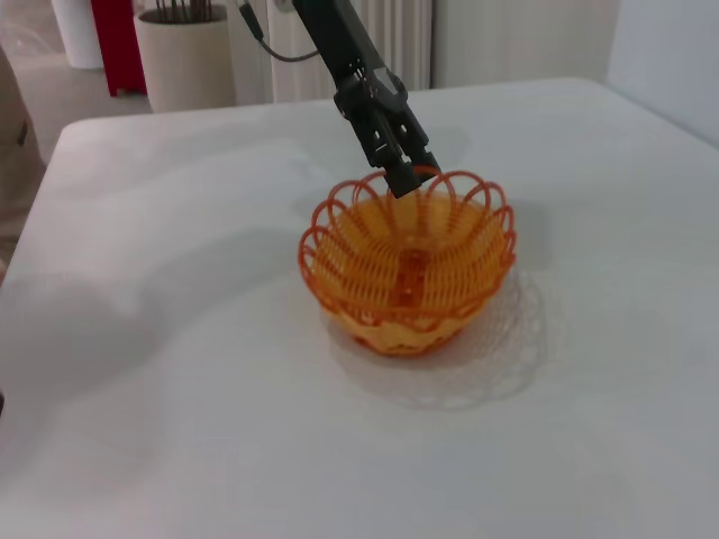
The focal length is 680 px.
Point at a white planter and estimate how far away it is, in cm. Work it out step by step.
Location: (185, 54)
Edges: (142, 63), (229, 54)
Size in the image = sqrt((229 - 142)**2 + (63 - 54)**2) = 87 px
Physical size ~ 24.4 cm
Depth = focal length * physical size / size in the image = 680 * 24.4 / 87 = 190.7 cm
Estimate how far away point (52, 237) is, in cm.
48.7
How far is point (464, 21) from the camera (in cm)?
159.5
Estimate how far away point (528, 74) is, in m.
1.325
